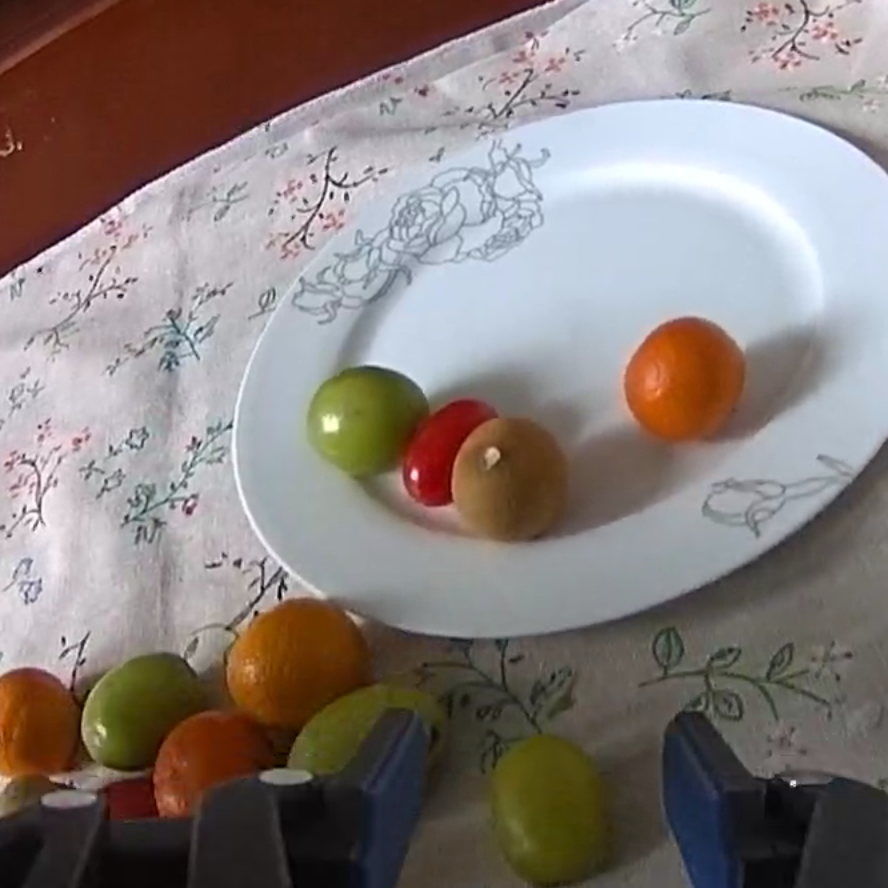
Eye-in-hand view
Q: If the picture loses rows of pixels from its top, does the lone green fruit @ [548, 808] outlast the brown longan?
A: Yes.
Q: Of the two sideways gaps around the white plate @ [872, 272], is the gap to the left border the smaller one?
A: No.
